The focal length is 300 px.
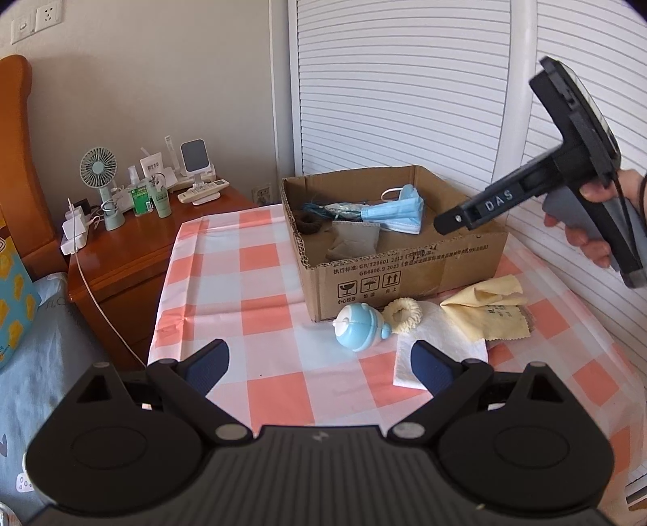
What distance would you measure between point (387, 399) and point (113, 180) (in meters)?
0.891

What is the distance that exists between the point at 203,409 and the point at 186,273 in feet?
1.163

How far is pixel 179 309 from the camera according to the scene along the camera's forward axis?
0.328m

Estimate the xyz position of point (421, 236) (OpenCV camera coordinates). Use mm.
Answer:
(142, -47, 401)

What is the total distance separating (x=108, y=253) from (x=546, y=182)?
0.716m

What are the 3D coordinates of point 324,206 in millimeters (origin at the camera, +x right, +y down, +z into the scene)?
(8, -97, 449)

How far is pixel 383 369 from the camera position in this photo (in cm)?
26.9

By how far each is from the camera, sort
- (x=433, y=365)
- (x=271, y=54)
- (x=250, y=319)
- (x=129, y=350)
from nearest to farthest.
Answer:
1. (x=433, y=365)
2. (x=250, y=319)
3. (x=129, y=350)
4. (x=271, y=54)

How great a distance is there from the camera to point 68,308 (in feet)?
1.487

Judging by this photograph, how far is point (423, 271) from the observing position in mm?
305

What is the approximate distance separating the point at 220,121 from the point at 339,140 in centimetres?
39.3

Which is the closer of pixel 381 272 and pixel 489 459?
pixel 489 459

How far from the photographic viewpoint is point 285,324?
31.8 centimetres

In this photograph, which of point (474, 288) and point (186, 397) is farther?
point (474, 288)

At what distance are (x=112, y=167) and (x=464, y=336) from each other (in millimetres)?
775

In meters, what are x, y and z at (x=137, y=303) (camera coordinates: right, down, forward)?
(-0.385, 0.070, 0.554)

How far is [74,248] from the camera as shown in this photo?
468 millimetres

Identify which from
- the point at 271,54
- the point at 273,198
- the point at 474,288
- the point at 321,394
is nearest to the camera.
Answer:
the point at 321,394

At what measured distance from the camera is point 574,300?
311mm

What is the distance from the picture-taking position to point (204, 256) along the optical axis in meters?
0.416

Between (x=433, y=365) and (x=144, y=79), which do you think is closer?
(x=433, y=365)

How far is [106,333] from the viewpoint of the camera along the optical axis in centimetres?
52.4

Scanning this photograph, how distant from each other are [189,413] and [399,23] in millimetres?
764
